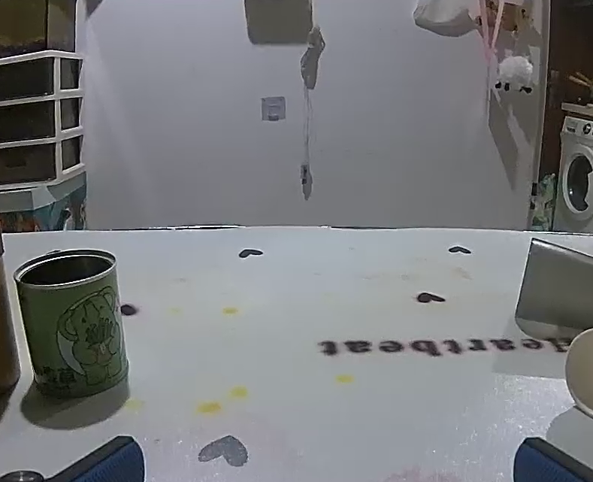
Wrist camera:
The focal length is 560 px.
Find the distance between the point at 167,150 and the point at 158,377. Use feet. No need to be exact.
Approximately 3 feet.
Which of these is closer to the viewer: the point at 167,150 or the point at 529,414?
The point at 529,414.
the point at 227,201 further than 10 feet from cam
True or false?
False.
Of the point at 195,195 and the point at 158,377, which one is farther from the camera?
The point at 195,195.
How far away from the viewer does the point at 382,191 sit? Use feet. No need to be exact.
Approximately 4 feet.
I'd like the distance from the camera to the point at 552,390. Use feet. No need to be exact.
Approximately 1 foot.
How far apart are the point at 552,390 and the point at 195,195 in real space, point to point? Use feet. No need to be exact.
Approximately 4 feet.
